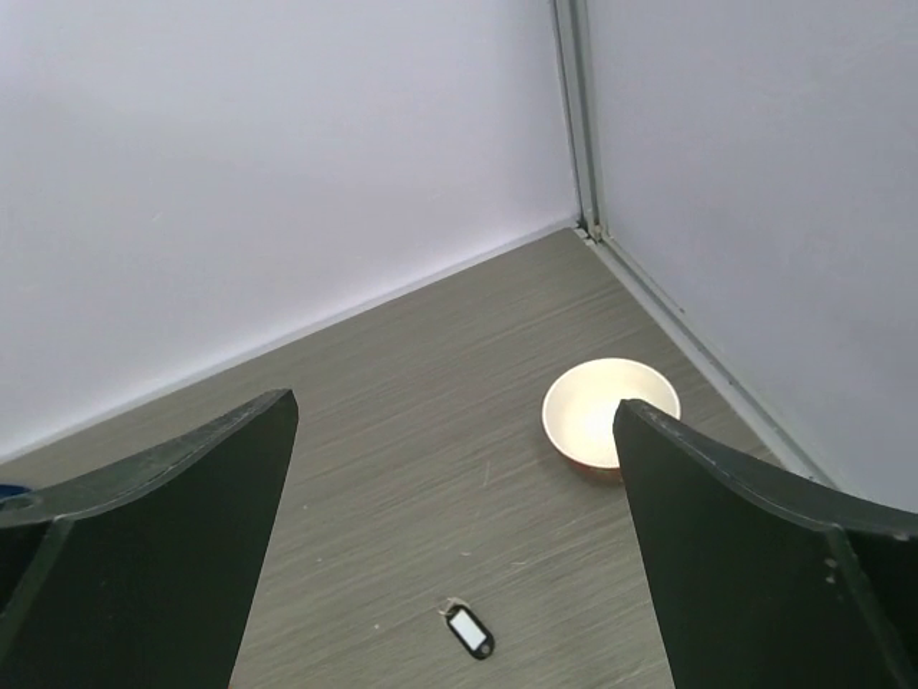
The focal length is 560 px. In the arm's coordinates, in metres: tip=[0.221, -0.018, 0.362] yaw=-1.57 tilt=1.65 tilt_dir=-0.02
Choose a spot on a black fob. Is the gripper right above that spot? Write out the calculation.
Black fob: pixel (468, 632)
Spot straight below the gripper: below the picture
Gap right in the picture ≈ -0.091 m
Gap up in the picture ≈ 0.058 m
Picture right, in the arm's axes = (cos(yaw), sin(yaw)) = (cos(-1.57), sin(-1.57)) = (0.001, -1.000)
Picture up, in the arm's axes = (-sin(yaw), cos(yaw)) = (1.000, 0.001)
Move = gap right * picture right + gap up * picture up = -0.091 * (0.001, -1.000) + 0.058 * (1.000, 0.001) = (0.058, 0.091) m
Target = tip + move = (0.221, -0.018) + (0.058, 0.091) = (0.279, 0.073) m
Distance to move = sqrt(0.058^2 + 0.091^2) = 0.108 m
Lined up (within 0.02 m)? 0.108 >= 0.02, so no
